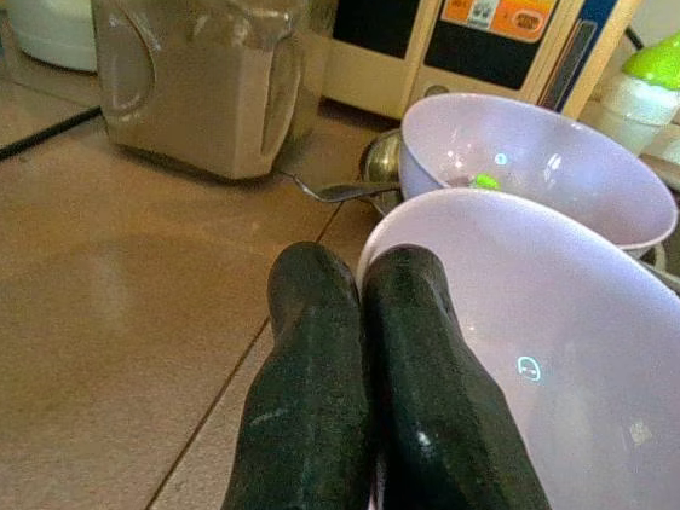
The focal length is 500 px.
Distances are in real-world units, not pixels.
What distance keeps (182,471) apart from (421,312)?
127mm

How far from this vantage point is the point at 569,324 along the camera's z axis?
157 millimetres

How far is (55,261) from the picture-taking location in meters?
0.221

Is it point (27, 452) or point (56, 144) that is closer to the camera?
point (27, 452)

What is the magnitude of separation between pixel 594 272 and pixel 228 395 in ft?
0.449

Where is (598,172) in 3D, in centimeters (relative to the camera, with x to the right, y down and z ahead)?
(14.9, -4.8, 28.6)

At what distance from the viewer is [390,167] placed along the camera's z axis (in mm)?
288

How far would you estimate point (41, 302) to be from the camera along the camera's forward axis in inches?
7.90

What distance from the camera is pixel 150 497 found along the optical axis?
0.502ft

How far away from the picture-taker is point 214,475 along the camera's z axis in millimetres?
163

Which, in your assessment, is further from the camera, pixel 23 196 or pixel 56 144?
pixel 56 144

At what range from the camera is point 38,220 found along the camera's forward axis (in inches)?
9.46

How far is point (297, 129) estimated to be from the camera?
302mm

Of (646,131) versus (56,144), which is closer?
(56,144)

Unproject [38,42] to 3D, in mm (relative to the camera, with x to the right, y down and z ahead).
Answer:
(-230, -162, 363)

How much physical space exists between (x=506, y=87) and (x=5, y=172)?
321 mm

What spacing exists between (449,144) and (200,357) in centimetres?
18.1

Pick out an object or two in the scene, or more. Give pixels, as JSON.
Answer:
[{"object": "spoon handle", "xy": [341, 190]}]
